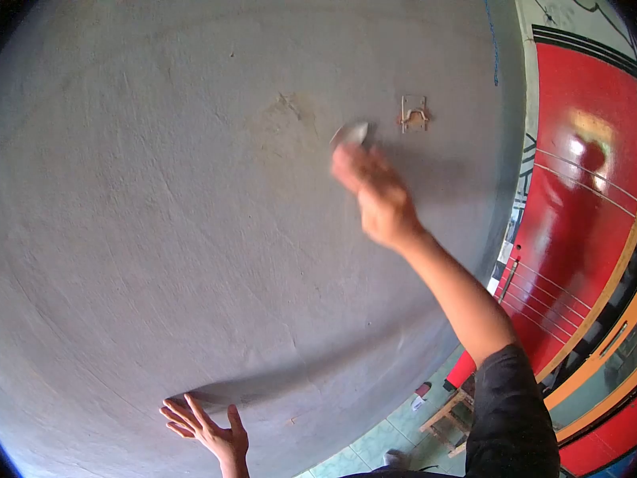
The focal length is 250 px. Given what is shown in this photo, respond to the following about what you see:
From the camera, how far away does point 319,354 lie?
44.7 cm

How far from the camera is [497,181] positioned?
688mm

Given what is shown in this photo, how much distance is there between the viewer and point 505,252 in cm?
111.6

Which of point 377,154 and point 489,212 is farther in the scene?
point 489,212

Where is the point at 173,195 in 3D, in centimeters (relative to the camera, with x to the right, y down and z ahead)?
(-13.6, -4.2, 19.9)

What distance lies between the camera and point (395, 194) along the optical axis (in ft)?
0.95

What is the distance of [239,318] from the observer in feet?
0.99

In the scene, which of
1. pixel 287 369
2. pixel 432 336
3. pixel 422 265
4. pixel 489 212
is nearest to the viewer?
pixel 422 265

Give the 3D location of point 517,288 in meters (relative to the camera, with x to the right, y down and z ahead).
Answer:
(0.807, 0.191, 0.733)

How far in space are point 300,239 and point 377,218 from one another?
0.331 feet

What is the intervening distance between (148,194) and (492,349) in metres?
0.46

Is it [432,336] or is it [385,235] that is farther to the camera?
[432,336]

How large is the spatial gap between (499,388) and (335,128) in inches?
15.09

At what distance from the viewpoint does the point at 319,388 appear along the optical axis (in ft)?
1.68

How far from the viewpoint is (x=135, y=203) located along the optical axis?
179 millimetres

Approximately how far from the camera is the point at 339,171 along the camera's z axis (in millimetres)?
285

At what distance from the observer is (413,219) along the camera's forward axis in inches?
12.38

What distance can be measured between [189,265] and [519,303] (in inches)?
42.34

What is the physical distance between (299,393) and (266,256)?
1.219 ft

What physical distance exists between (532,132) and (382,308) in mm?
1108

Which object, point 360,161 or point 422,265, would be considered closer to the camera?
point 360,161

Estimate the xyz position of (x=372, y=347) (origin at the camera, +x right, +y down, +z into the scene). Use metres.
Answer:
(0.139, 0.276, 0.574)

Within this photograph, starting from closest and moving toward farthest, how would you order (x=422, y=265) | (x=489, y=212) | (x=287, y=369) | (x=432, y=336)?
(x=422, y=265), (x=287, y=369), (x=489, y=212), (x=432, y=336)
